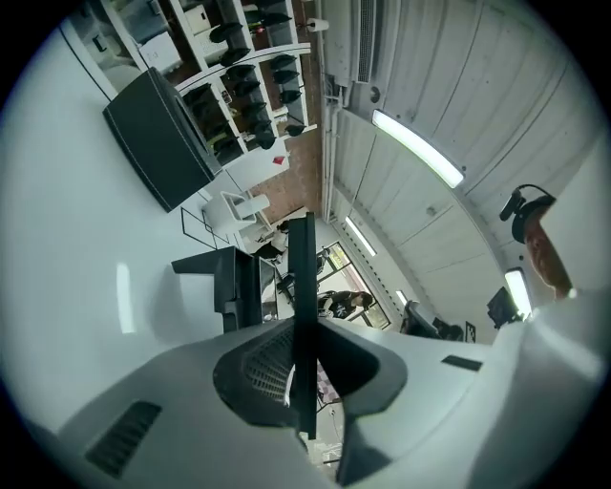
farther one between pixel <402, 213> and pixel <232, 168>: pixel <402, 213>
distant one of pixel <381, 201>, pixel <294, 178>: pixel <294, 178>
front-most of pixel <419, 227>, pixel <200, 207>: pixel <200, 207>
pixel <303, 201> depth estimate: 4.34m
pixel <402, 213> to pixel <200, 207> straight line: 2.96m
